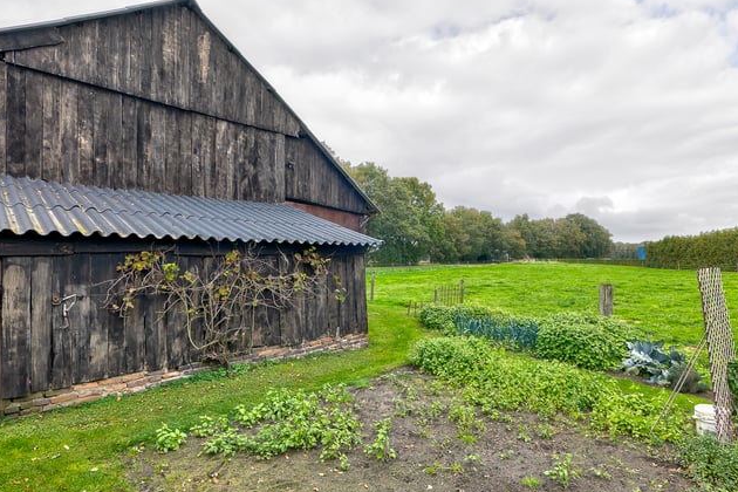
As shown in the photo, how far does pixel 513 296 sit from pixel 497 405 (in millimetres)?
14756

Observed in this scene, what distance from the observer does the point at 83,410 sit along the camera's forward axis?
5.61 meters

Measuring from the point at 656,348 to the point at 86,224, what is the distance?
34.1 ft

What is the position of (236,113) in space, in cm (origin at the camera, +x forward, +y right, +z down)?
(954, -331, -330)

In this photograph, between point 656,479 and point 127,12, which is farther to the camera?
point 127,12

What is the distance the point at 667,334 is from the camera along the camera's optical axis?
1093 centimetres

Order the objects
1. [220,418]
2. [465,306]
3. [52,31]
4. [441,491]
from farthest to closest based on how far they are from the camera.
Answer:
1. [465,306]
2. [52,31]
3. [220,418]
4. [441,491]

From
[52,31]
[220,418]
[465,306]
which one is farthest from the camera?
[465,306]

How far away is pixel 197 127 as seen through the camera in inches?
349

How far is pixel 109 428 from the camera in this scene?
503 centimetres

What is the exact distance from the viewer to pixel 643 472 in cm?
412

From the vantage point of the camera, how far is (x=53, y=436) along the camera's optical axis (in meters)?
4.73

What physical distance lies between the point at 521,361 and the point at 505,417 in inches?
98.6

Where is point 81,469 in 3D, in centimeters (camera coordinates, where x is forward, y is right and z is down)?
(398, -306, 238)

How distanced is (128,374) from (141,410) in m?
0.99

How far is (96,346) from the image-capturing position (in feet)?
19.8

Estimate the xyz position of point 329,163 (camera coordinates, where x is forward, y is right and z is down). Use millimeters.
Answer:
(11960, -1229, -2553)

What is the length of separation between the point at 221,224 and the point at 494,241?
239ft

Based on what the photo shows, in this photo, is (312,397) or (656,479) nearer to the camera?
(656,479)

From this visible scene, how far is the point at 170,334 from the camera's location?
22.6 feet

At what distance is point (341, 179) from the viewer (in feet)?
40.9

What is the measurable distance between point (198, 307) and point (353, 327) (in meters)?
4.07

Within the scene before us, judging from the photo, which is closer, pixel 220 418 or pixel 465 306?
pixel 220 418
